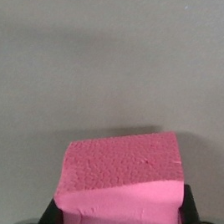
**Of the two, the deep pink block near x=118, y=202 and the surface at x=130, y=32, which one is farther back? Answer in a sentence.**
From the camera's viewpoint, the farther of the deep pink block near x=118, y=202 and the surface at x=130, y=32 is the surface at x=130, y=32.

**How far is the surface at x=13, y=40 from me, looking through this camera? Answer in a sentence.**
The distance from the camera to the surface at x=13, y=40 is 206 millimeters.

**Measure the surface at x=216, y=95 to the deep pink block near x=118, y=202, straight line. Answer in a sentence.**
A string stretched from the surface at x=216, y=95 to the deep pink block near x=118, y=202 would measure 97 millimeters.

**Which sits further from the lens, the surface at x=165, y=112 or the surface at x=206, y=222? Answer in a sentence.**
From the camera's viewpoint, the farther of the surface at x=206, y=222 and the surface at x=165, y=112 is the surface at x=165, y=112.

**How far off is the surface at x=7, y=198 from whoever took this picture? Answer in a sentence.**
The surface at x=7, y=198 lies at roughly 234 millimeters from the camera.

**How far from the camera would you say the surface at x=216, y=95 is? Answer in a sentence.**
The camera's distance to the surface at x=216, y=95 comes out to 193 millimeters.

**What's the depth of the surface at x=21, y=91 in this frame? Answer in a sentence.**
The camera is separated from the surface at x=21, y=91 by 213 millimeters.

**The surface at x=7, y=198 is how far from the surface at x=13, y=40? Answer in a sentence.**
The distance separating the surface at x=13, y=40 and the surface at x=7, y=198 is roughly 107 millimeters.

